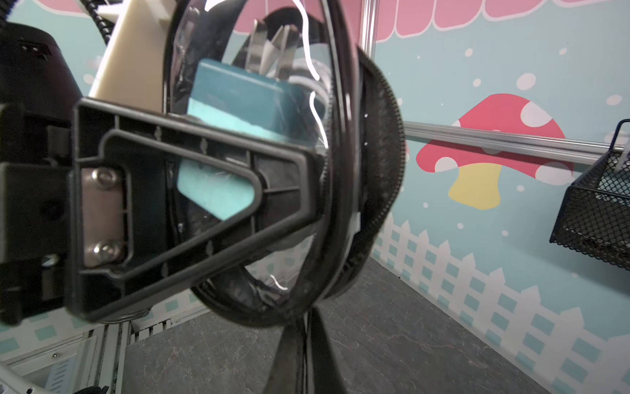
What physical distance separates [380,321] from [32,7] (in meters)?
0.884

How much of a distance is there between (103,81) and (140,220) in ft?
0.189

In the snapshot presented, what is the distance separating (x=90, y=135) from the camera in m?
0.070

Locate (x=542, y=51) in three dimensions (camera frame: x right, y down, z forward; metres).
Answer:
(0.405, -0.241, 0.447)

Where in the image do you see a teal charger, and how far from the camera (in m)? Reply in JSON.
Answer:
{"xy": [238, 95], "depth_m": 0.068}

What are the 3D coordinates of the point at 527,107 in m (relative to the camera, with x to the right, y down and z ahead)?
(0.402, -0.158, 0.479)

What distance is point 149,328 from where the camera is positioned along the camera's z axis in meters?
0.581

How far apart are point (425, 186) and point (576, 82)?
12.86 inches

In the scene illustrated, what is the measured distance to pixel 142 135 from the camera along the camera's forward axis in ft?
0.226

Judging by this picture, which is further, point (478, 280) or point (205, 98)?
point (478, 280)

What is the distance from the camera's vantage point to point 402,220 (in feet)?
2.516

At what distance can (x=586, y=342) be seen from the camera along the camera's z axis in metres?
0.474

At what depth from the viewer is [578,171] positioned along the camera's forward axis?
44.1 cm

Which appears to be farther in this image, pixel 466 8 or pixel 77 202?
pixel 466 8

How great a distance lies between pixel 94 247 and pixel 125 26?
0.262ft

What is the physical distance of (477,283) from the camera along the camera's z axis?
0.614 m

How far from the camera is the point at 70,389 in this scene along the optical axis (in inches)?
17.02
